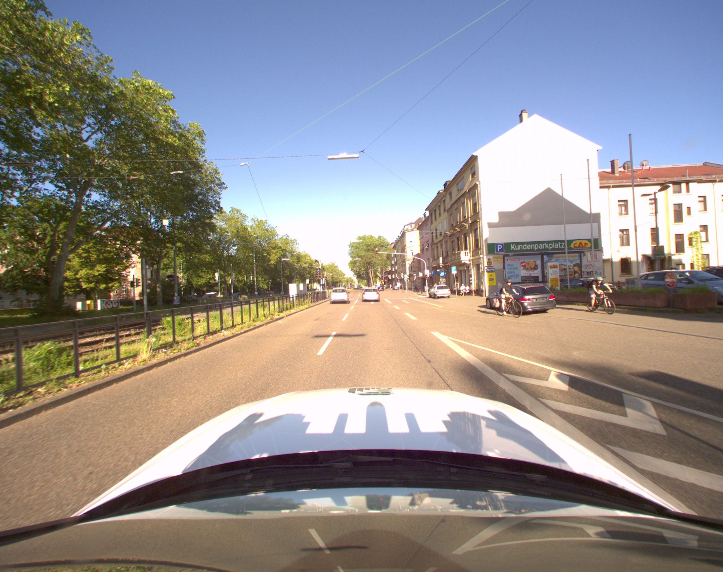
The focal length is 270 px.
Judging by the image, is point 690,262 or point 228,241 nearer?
point 690,262

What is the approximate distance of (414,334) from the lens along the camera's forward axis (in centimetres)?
867

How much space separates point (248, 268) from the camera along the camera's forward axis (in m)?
57.9

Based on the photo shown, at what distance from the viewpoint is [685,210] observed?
31272mm

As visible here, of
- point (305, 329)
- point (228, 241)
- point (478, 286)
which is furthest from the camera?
point (228, 241)

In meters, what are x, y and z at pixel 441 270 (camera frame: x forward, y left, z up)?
(40.94, -11.42, 2.07)

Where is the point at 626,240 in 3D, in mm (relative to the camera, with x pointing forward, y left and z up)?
(32177, -30869, 5153)

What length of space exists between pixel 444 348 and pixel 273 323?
25.1ft

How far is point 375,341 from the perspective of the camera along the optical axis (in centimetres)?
752

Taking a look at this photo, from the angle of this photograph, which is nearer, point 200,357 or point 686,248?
point 200,357

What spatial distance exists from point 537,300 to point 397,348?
10012mm

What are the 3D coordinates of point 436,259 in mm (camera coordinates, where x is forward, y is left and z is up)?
(41157, -10722, 3658)

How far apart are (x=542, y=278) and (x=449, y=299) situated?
9.33 metres

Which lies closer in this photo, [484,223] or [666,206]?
[484,223]

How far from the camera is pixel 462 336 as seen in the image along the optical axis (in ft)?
26.6

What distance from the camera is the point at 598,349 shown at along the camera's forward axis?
621 cm

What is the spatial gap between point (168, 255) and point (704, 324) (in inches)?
1837

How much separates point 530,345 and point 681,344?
11.7 ft

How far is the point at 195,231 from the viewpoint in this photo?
1188 inches

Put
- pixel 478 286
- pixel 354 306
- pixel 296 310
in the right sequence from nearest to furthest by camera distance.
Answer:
1. pixel 296 310
2. pixel 354 306
3. pixel 478 286

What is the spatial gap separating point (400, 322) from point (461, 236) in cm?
2405

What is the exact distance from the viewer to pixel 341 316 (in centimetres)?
1332

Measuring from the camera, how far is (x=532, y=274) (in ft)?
86.6
